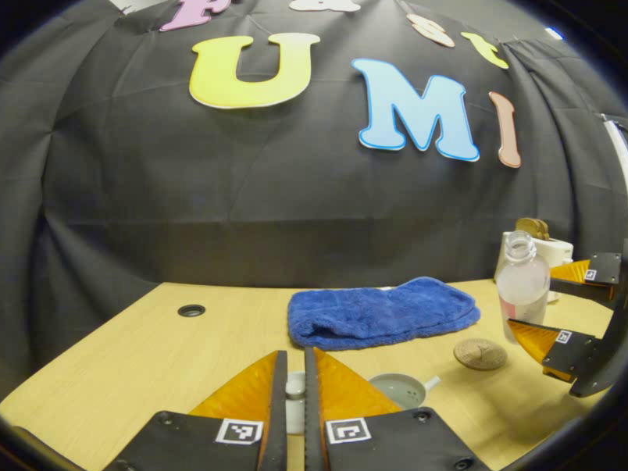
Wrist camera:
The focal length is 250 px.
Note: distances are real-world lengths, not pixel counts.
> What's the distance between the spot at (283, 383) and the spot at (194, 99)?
663 millimeters
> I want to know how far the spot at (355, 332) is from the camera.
367 millimeters
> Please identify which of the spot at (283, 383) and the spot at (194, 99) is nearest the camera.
the spot at (283, 383)
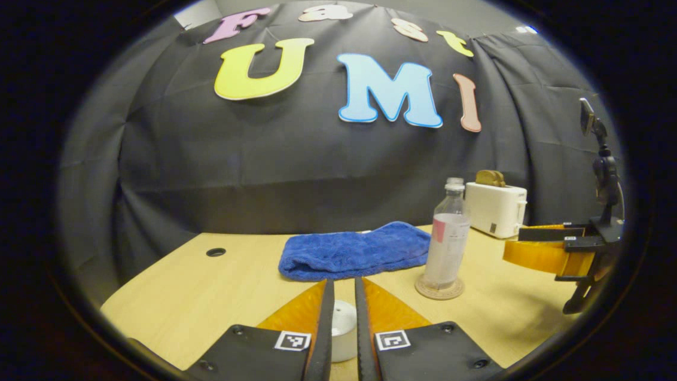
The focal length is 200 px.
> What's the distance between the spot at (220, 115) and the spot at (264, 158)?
233 millimeters
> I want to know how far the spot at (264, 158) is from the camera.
545 millimeters
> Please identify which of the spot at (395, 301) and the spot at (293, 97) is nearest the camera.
the spot at (395, 301)
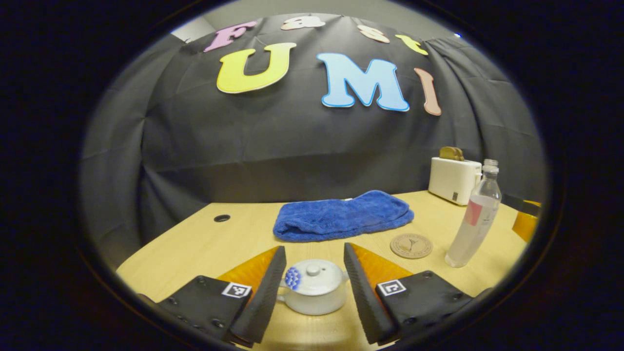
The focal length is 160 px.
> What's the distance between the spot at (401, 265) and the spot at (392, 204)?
233 millimeters
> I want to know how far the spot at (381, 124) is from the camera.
543 millimeters
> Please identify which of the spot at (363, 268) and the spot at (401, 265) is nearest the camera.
the spot at (363, 268)
